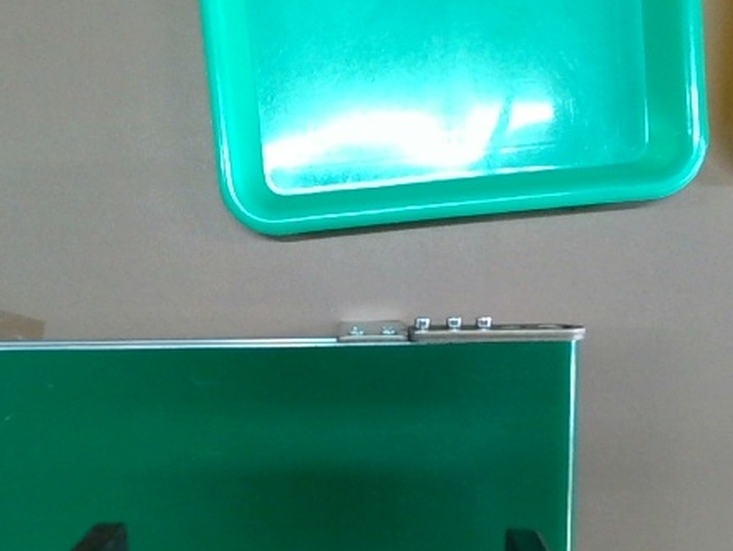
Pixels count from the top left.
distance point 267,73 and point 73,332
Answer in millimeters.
185 millimeters

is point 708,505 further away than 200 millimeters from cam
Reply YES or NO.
YES

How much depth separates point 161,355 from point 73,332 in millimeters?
73 millimeters

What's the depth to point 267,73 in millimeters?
359 millimeters

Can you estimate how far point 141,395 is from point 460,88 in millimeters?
230 millimeters

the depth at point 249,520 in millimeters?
299 millimeters

